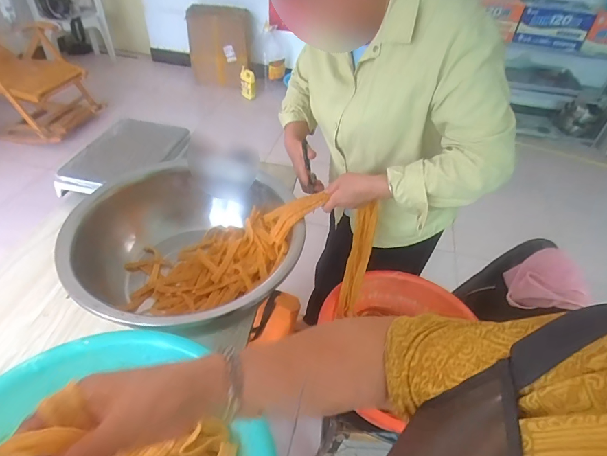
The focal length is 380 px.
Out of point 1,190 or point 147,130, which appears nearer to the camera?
point 147,130

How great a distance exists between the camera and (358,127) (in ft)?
2.504

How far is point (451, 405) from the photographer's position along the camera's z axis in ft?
0.940

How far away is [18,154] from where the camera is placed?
6.939 feet

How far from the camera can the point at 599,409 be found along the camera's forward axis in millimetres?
204

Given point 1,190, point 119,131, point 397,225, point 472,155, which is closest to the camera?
point 472,155

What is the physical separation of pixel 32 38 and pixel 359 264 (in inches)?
98.72

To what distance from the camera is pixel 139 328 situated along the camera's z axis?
597mm

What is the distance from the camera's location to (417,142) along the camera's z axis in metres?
0.753

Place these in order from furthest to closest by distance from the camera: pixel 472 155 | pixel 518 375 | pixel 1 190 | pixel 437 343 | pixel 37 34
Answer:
pixel 37 34, pixel 1 190, pixel 472 155, pixel 437 343, pixel 518 375

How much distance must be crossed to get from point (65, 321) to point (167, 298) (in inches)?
7.39

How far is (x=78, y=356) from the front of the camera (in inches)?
21.93

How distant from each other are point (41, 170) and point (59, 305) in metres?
1.786

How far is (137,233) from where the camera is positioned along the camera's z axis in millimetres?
836

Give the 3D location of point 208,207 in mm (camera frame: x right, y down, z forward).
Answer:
(-235, -52, 949)

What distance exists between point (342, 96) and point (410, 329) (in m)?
0.579

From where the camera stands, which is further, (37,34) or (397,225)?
(37,34)

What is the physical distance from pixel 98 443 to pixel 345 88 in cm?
73.3

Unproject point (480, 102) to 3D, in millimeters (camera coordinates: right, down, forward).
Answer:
(293, -207, 635)

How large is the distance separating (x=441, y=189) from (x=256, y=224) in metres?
0.423

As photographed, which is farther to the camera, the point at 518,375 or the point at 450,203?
the point at 450,203

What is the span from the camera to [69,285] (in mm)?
641

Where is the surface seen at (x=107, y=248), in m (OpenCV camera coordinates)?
(-0.400, 0.041, 0.783)
